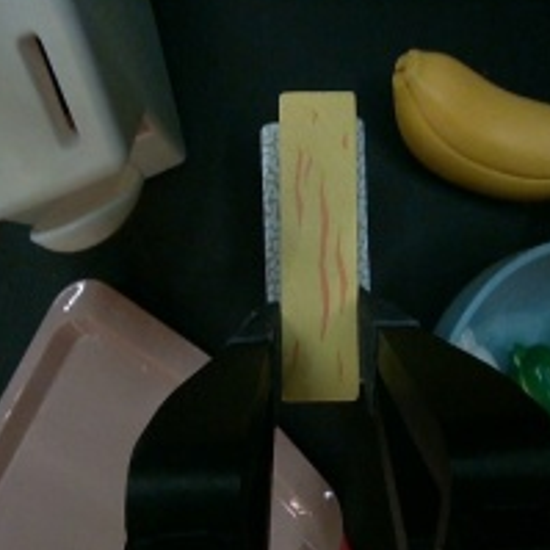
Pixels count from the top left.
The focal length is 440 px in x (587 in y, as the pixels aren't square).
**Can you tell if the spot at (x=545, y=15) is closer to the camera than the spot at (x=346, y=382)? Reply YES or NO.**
NO

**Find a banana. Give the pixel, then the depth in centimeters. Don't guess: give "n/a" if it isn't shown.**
(x=509, y=122), 16.2cm

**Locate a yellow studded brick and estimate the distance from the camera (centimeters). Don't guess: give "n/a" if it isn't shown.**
n/a

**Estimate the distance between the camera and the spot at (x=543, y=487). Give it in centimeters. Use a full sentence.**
The distance between the camera and the spot at (x=543, y=487) comes out to 7.0cm.

